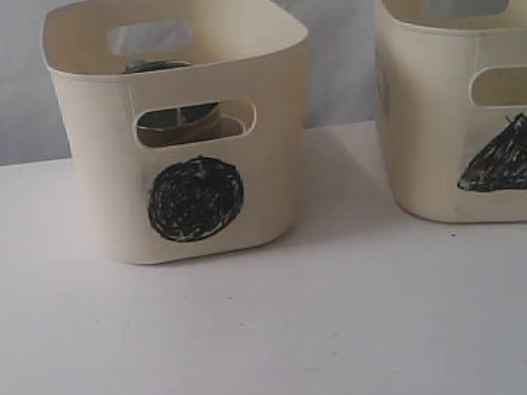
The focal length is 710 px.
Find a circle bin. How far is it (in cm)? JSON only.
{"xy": [175, 193], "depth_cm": 48.5}
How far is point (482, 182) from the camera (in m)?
0.50
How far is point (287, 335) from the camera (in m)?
0.44
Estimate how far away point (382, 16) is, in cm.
49.2
